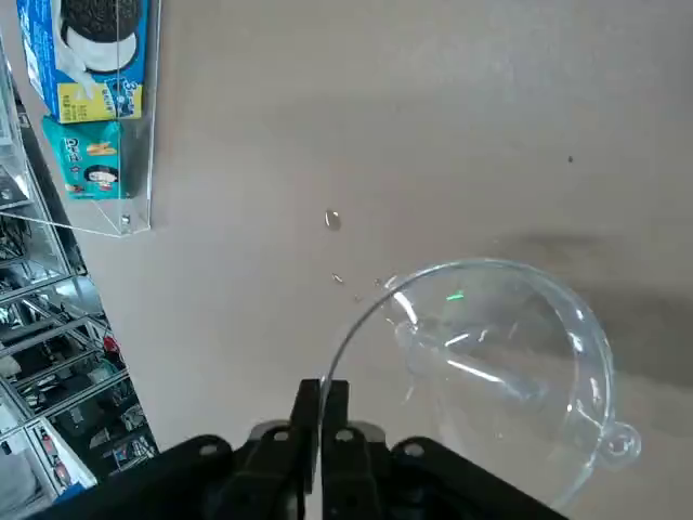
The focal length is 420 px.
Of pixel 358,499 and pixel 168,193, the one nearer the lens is pixel 358,499.
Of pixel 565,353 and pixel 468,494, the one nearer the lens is pixel 468,494.
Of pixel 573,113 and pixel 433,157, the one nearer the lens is pixel 573,113.
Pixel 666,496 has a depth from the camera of 19.1 cm.
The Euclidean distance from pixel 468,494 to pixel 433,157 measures 15.6 cm.
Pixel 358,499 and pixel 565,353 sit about 15.6 cm from each other.
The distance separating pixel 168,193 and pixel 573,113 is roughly 34.2 cm.
